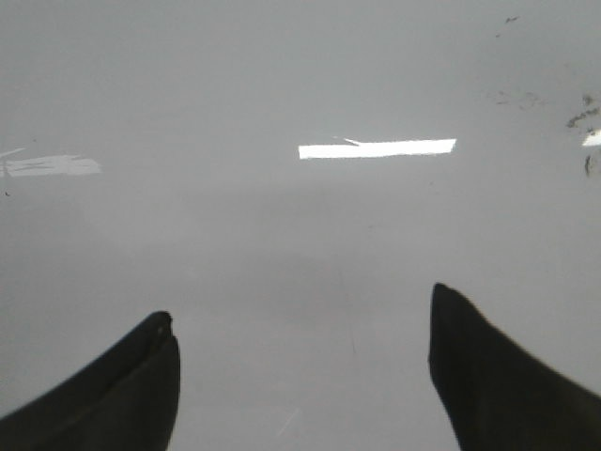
Seen from the camera, the surface at (263, 366) lies at a depth of 0.38m.
Along the camera's viewing axis, the surface at (269, 352) is 0.38m out.
From the viewpoint of this photo, the surface at (151, 62) is 0.36m away.
The distance from the camera to the surface at (237, 415) is 0.39m.
Relative to the camera, the surface at (277, 231) sits at a depth of 0.36m.
